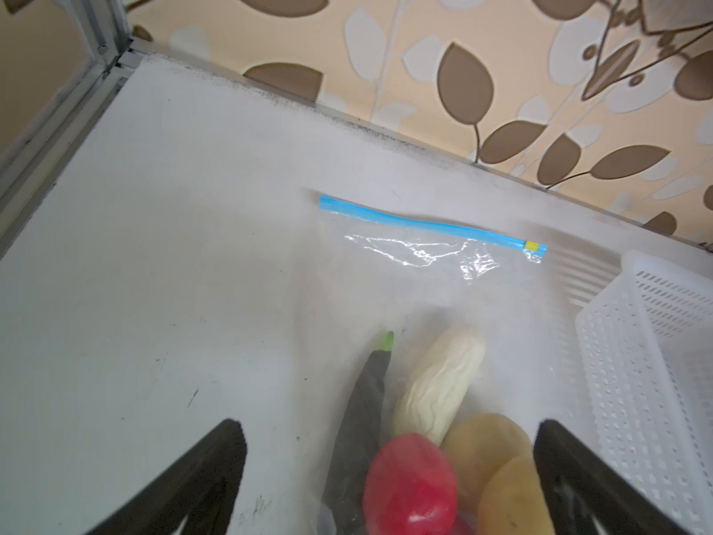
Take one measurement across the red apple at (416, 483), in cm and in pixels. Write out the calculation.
Real span ≈ 5.5 cm
Endpoints: (366, 483), (456, 483)
Apparent span = 456 − 366 = 90 px
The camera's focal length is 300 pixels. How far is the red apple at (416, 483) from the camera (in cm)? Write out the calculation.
Distance = focal length × real span / apparent span = 300 × 5.5 / 90 = 18.3 cm
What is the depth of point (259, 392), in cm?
23.5
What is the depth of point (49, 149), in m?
0.27
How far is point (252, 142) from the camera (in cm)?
34.0
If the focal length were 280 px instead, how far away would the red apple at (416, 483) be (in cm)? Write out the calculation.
Distance = focal length × real span / apparent span = 280 × 5.5 / 90 = 17.1 cm
